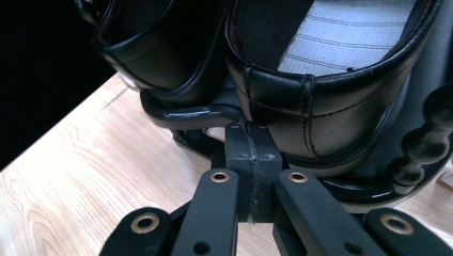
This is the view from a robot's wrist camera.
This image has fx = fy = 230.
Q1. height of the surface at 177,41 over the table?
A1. It's 6.9 in up.

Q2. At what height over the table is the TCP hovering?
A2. The tips are 6.6 in up.

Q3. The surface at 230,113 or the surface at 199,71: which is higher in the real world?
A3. The surface at 199,71 is higher.

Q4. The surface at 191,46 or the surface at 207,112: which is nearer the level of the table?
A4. It's the surface at 207,112.

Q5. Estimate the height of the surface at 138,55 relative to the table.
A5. It's 7.2 in up.

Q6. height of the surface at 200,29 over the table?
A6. Its height is 6.6 in.

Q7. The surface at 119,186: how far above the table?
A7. Its height is 0.0 in.

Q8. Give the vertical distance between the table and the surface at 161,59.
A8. It's 6.7 in up.

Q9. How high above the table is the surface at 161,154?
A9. It's 0.0 in up.

